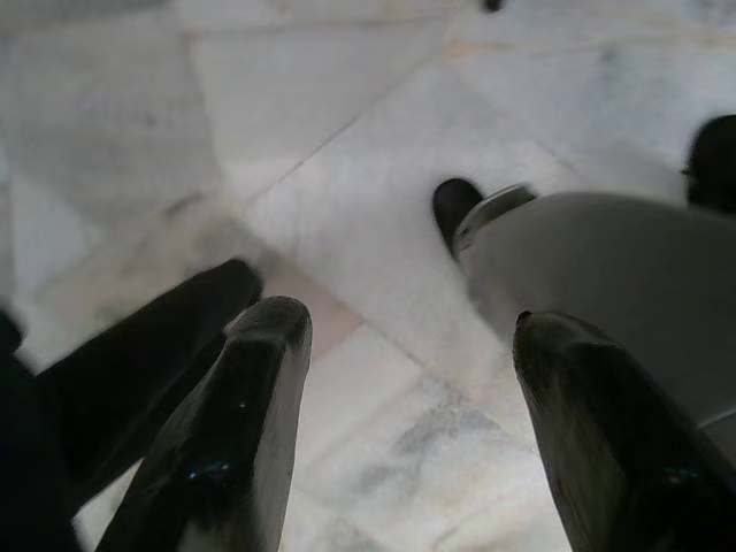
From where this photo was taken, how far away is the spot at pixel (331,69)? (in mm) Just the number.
600
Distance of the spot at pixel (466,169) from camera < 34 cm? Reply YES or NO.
NO.
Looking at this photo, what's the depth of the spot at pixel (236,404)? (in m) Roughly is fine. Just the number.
0.06
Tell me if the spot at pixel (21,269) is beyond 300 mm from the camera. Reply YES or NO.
YES.
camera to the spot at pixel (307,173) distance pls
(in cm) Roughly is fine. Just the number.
63
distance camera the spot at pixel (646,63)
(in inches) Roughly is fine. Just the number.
22
